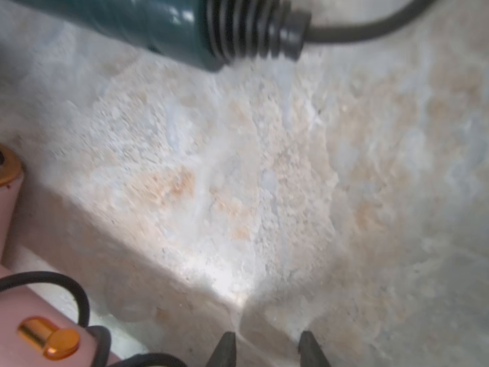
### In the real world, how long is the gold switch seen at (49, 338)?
Looks like 0.024 m.

